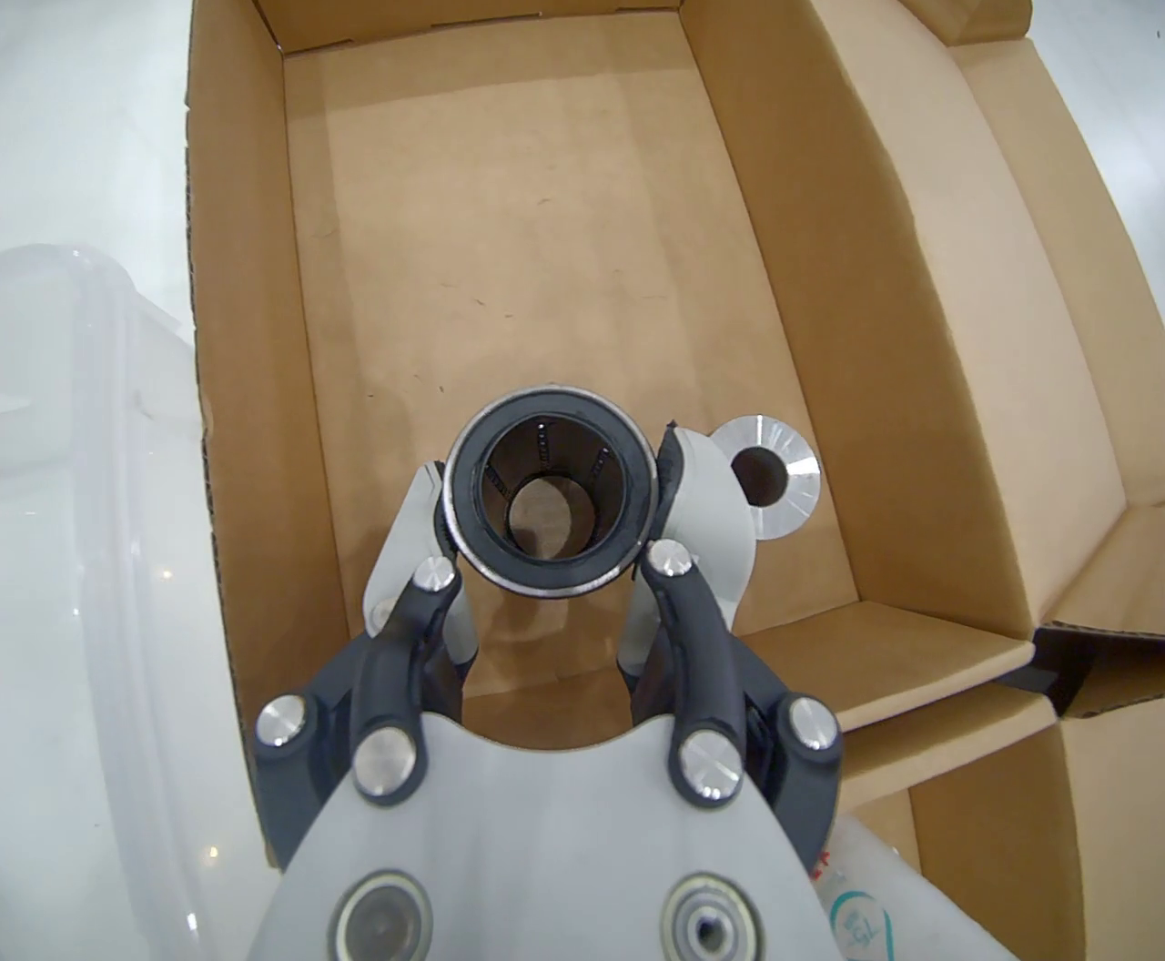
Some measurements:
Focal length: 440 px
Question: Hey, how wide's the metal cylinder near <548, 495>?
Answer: 0.051 metres

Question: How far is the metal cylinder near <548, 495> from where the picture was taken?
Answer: 0.173 metres

